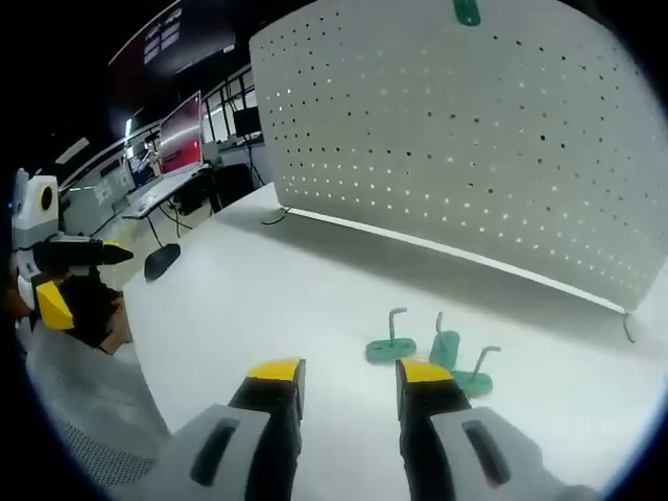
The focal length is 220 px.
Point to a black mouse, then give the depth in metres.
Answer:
(162, 261), 0.321 metres

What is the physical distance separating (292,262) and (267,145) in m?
0.229

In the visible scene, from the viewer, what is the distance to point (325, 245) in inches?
12.81

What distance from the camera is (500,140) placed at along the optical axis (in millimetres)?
164

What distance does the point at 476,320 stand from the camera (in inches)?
7.66

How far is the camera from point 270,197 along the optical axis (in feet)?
1.681

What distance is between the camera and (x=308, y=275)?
0.910 feet

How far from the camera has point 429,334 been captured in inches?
7.60

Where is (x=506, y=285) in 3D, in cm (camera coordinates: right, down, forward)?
(20.0, 3.7, 22.3)

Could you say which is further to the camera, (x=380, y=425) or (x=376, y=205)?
(x=376, y=205)

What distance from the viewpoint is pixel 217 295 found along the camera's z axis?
0.260m

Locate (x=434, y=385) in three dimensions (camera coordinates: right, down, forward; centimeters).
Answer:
(3.6, 5.4, 7.6)

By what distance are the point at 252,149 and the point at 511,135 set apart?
8.447 ft

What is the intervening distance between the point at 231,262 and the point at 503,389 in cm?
38.6

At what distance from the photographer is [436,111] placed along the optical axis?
0.185m

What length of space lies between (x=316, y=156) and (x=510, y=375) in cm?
37.0

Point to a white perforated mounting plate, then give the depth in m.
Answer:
[470,135], 0.181 m

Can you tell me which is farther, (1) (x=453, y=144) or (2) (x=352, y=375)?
(1) (x=453, y=144)

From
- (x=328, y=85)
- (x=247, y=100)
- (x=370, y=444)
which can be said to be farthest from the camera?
(x=247, y=100)
